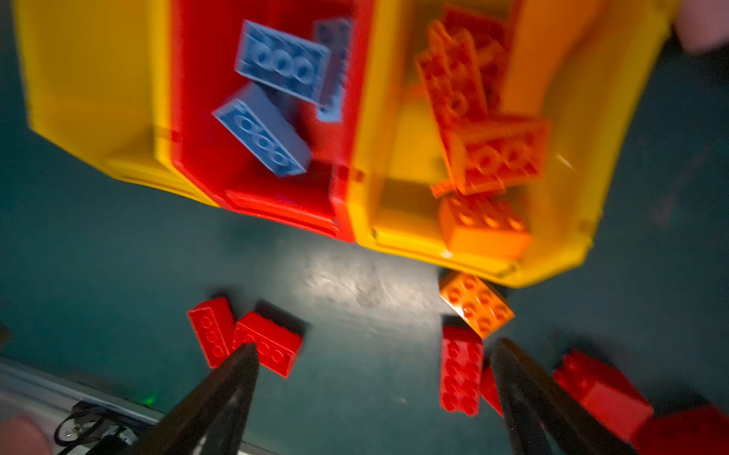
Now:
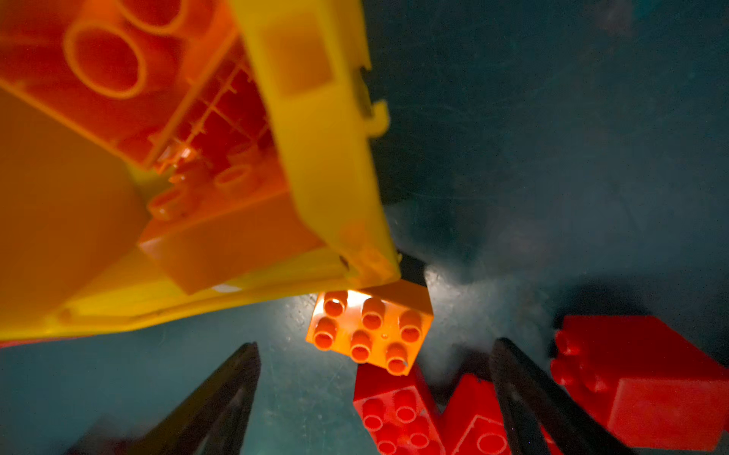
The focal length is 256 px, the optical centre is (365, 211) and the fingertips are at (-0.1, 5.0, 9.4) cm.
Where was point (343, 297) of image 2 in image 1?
[475, 282]
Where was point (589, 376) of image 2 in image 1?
[578, 378]
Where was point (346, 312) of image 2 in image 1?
[471, 290]
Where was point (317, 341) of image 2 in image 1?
[449, 297]
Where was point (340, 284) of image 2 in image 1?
[493, 276]
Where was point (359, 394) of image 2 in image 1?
[446, 335]
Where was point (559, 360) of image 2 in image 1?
[560, 369]
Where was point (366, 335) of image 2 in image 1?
[473, 306]
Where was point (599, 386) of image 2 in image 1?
[583, 384]
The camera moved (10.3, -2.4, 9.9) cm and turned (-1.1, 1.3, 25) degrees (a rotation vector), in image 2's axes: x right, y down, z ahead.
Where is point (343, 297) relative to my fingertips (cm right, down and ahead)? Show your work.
Match in image 1: (475, 282)
Lens distortion: small
Corrected for the turn = (475, 282) rotated by (1.1, -1.3, -25) degrees = (486, 225)
Parallax in x = 486 − 343 = 143 px
Pixels from centre = 486 − 365 = 121 px
Depth = (focal length × move right − pixels from centre × move ahead) / parallax = (256 × 10.3 − 121 × 9.9) / 143 = (2636.8 − 1197.9) / 143 = 1438.9 / 143 = 10.1 cm
Right of the camera ≈ -0.9 cm
Down from the camera ≈ 3.2 cm
From the fingertips = (right, down, depth) − fingertips = (-0.9, 3.2, 10.1) − (-0.1, 5.0, 9.4) = (-0.8, -1.8, 0.7) cm
Between the fingers? maybe
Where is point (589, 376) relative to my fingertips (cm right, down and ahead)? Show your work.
Match in image 1: (578, 378)
Lens distortion: small
Corrected for the turn = (578, 378) rotated by (1.1, -1.3, -25) degrees = (614, 267)
Parallax in y = 267 − 376 = -109 px
Pixels from centre = 267 − 211 = 56 px
Depth = (focal length × move down − pixels from centre × move ahead) / parallax = (256 × (-2.4) − 56 × 9.9) / (-109) = (-614.4 − 554.4) / (-109) = -1168.8 / (-109) = 10.7 cm
Right of the camera ≈ 9.4 cm
Down from the camera ≈ 6.5 cm
From the fingertips = (right, down, depth) − fingertips = (9.4, 6.5, 10.7) − (-0.1, 5.0, 9.4) = (9.5, 1.5, 1.3) cm
Between the fingers? no
